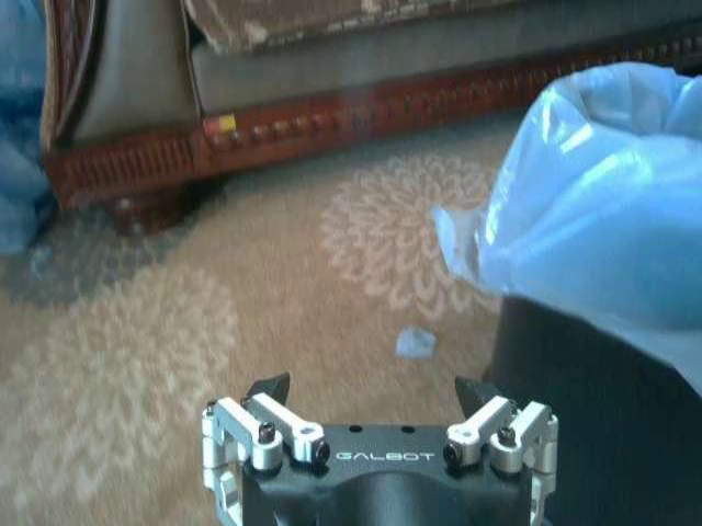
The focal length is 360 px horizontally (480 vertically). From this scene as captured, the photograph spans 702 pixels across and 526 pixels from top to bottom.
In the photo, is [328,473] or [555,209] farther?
[555,209]

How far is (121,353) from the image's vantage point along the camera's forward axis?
20.30 inches

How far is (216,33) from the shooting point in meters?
0.558

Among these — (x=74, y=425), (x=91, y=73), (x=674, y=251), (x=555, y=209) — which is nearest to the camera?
(x=674, y=251)

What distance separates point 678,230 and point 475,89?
2.200ft

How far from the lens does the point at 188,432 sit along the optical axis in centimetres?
42.6

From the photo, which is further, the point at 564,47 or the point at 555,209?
the point at 564,47

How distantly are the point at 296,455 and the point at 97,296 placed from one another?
64.4 cm

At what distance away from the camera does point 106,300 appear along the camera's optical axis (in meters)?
0.600

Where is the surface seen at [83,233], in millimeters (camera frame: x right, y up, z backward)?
(-573, 52, -744)

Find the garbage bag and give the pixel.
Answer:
(597,207)

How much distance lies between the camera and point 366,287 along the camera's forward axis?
0.583 metres

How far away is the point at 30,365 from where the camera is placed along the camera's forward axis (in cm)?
51.1

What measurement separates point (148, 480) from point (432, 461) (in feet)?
1.275

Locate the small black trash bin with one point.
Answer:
[587,421]

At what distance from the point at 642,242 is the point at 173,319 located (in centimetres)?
57.8

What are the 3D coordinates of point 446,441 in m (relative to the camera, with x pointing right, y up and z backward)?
(0.031, -0.046, -0.125)

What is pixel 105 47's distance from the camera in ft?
1.868

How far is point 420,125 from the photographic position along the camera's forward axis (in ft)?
2.597
